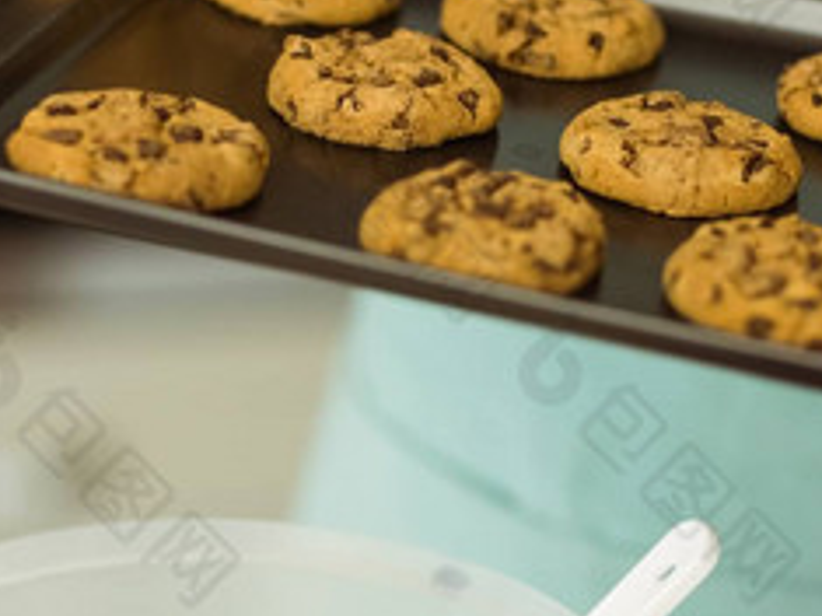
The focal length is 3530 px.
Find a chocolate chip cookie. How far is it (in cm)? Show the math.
Position in the image: (145, 148)
Endpoints: (15, 131), (267, 162)
Span in pixels = √((267 - 15)² + (162 - 131)²) = 254 px
Actual span ≈ 7.6 cm
Distance = focal length · actual span / span in pixels = 3530 · 7.6 / 254 = 105.6 cm
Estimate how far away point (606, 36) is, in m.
1.153
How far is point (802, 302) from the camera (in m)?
0.998
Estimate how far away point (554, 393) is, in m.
1.256
